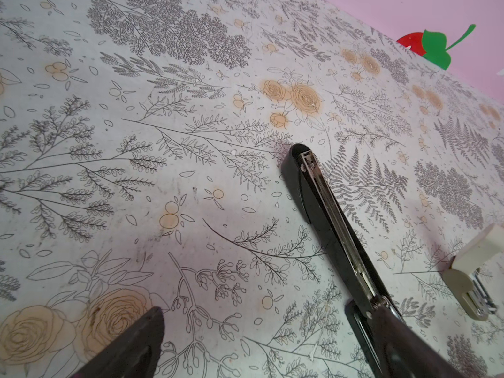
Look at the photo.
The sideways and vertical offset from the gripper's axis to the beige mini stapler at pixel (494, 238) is 20.2 centimeters right and 3.0 centimeters down.
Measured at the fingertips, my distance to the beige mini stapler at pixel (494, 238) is 22.4 centimeters.
